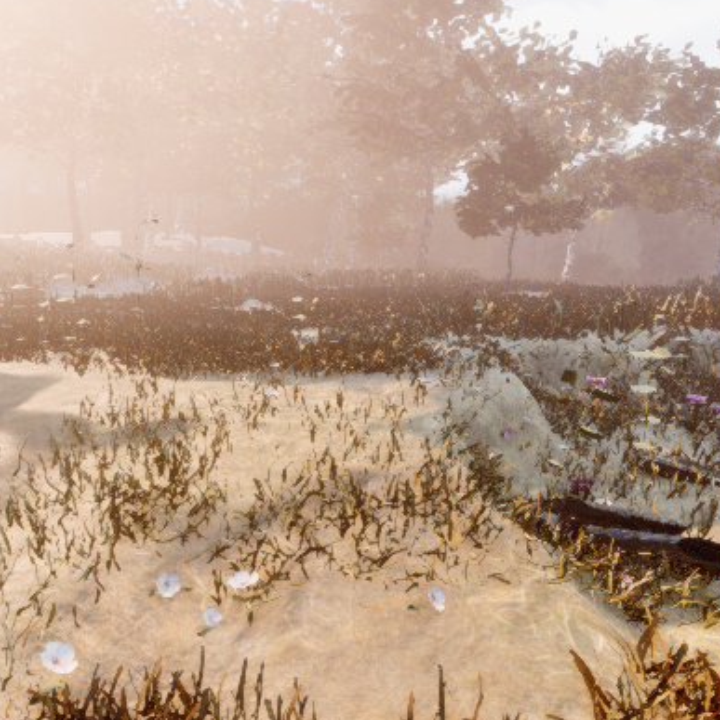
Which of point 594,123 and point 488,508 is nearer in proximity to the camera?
point 488,508

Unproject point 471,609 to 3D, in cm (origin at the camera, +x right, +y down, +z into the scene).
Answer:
(89, 205, 512)

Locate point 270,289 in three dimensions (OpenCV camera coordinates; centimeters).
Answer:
(-497, -388, 3189)

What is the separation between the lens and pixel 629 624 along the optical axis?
5555mm

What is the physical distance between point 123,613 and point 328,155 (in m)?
70.0

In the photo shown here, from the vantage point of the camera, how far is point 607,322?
703 inches

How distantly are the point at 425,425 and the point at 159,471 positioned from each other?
3.45m

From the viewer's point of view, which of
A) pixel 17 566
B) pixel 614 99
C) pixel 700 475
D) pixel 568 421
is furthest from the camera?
pixel 614 99

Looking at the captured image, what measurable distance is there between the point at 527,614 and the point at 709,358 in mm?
14405

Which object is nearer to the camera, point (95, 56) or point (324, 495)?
point (324, 495)

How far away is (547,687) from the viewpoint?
4.27 m

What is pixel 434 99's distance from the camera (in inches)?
1732

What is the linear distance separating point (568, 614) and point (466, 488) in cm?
175

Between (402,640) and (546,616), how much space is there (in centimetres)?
117

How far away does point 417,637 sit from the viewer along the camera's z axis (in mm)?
4820

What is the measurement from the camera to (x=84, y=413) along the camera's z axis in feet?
28.1

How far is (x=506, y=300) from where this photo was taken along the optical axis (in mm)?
25533

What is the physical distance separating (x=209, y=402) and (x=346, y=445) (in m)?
2.53

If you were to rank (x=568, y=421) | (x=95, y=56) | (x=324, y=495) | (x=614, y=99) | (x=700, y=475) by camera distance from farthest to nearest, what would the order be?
(x=614, y=99) > (x=95, y=56) > (x=568, y=421) > (x=700, y=475) > (x=324, y=495)

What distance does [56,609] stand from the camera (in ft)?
14.6

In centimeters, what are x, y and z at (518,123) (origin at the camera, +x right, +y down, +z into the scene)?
(1209, -1856, 4772)

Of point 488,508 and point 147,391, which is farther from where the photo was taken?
point 147,391

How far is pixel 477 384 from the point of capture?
1019 cm
